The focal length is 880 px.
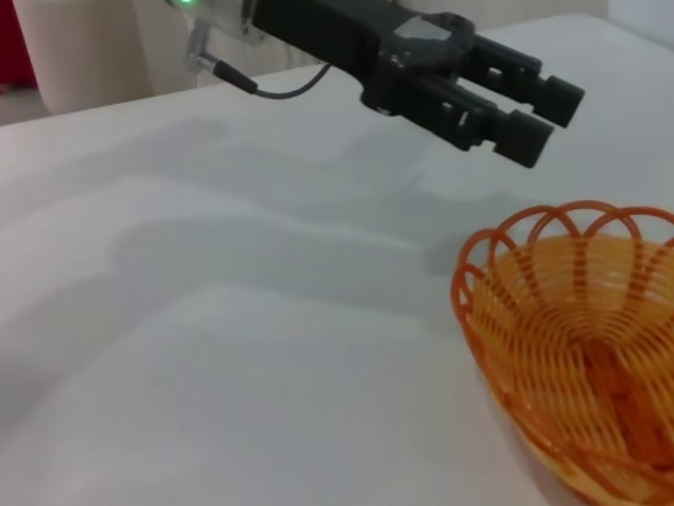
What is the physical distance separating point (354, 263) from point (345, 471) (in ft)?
0.520

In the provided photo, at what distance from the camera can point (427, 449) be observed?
356 mm

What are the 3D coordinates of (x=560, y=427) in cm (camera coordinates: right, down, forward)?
(8.7, 6.8, 34.6)

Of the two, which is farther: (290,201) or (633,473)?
(290,201)

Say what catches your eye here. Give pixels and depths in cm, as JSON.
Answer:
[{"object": "beige planter", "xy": [73, 37], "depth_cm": 210.3}]

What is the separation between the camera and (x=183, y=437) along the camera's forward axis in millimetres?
379

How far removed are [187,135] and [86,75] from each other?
1594mm

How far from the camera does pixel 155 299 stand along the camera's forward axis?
47.8cm

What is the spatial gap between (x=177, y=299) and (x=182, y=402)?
0.290ft

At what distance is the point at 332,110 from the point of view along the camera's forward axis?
27.14 inches

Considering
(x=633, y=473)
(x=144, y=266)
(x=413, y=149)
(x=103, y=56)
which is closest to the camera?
(x=633, y=473)

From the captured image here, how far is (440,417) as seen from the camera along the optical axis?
37.1 cm

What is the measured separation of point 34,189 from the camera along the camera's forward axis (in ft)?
2.037

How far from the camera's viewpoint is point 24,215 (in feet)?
1.927

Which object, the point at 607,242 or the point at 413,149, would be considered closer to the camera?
the point at 607,242

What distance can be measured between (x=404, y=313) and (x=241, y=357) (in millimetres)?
83

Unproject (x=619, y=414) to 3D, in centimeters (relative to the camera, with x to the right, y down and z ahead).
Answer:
(11.2, 6.4, 35.5)

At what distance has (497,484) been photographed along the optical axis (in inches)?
13.21
